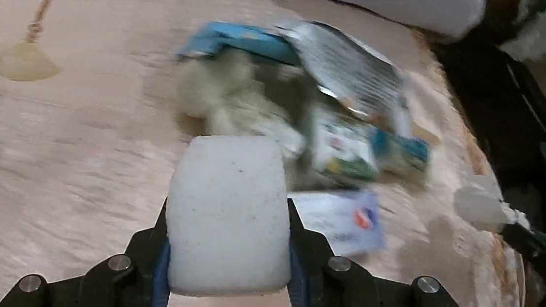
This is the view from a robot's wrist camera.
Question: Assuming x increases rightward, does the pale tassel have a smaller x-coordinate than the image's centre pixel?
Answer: yes

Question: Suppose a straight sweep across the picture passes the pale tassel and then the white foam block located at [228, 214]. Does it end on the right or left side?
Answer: right

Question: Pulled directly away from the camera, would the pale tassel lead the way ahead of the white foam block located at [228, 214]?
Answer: yes

